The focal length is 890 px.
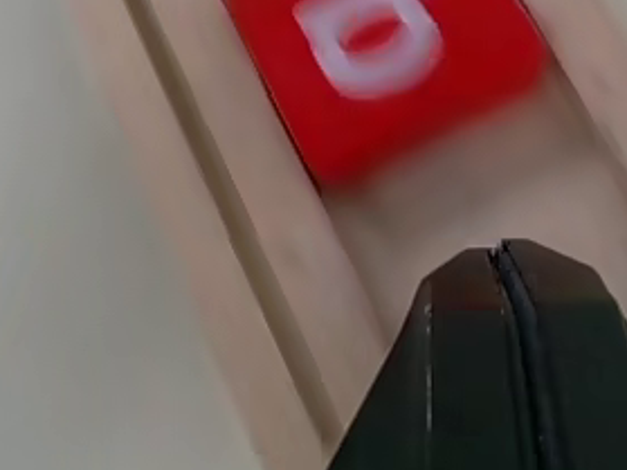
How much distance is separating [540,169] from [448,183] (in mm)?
12

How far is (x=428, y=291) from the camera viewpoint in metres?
0.08

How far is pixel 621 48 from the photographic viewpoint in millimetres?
113

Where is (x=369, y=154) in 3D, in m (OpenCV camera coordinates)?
(0.007, -0.010, 0.105)

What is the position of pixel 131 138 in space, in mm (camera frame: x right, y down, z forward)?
(-23, -12, 117)

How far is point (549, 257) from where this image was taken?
0.08 m

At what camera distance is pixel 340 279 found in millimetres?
108

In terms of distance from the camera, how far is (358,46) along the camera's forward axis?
0.11 m

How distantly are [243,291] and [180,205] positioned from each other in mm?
14

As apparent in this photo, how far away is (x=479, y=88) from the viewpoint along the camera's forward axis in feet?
0.35

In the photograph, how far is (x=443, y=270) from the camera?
0.275ft

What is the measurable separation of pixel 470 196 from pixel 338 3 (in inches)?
1.15

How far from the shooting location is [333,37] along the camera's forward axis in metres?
0.11

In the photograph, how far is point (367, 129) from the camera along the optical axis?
10.6cm

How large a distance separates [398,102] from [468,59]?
0.033 feet

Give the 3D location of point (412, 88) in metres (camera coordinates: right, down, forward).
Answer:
(0.012, -0.018, 0.107)

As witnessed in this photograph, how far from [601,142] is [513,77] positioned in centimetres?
1.4
